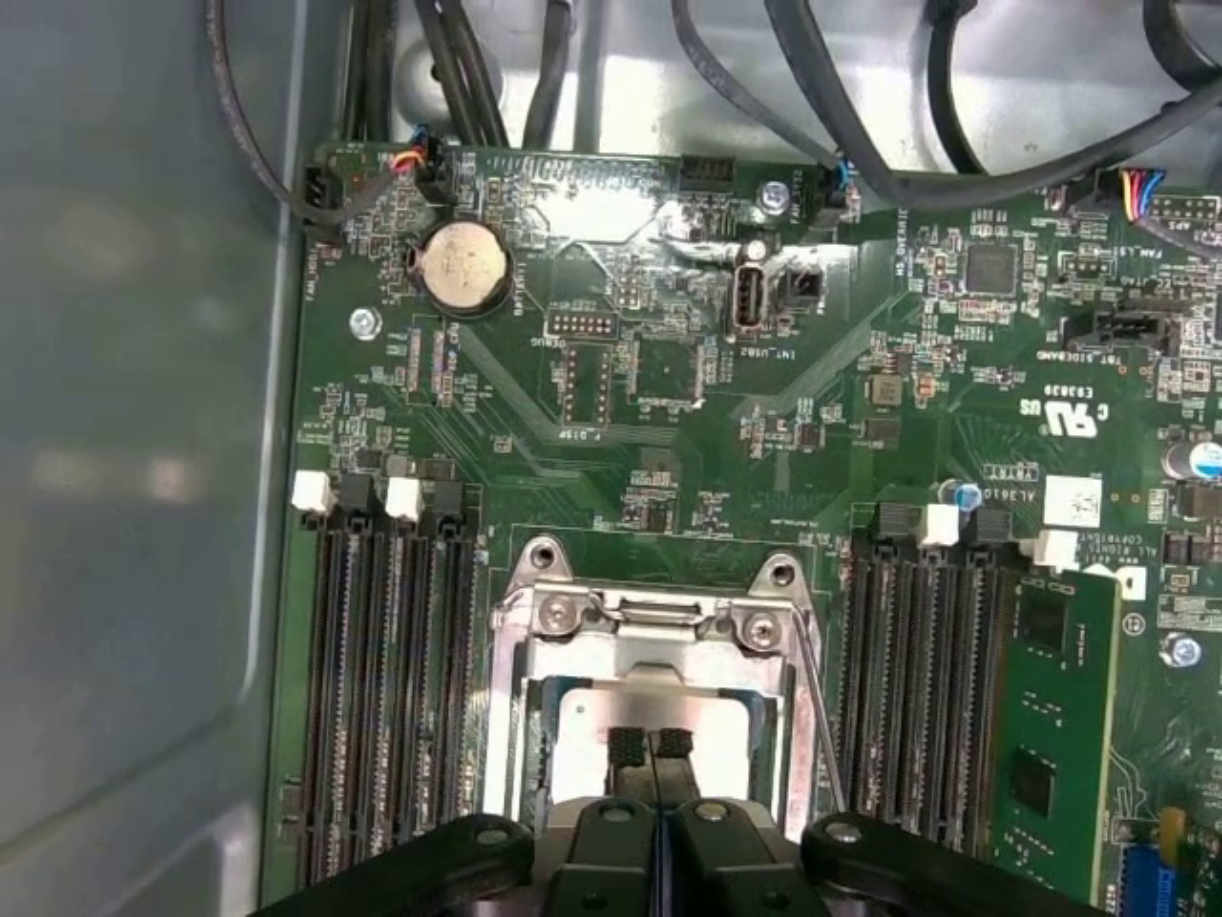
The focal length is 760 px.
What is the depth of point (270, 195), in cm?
16.8
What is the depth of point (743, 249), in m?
0.167
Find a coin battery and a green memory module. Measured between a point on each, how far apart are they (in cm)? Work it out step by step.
Coin battery: at (464, 266), depth ≈ 17.4 cm
Green memory module: at (1051, 746), depth ≈ 15.2 cm
Difference across the image ≈ 16.0 cm
Depth difference = 17.4 - 15.2 = 2.2 cm
Distance = sqrt(difference across the image^2 + depth difference^2) = sqrt(16.0^2 + 2.2^2) = 16.2 cm
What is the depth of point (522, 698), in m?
0.172
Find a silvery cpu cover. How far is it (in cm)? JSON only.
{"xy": [650, 621], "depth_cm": 17.1}
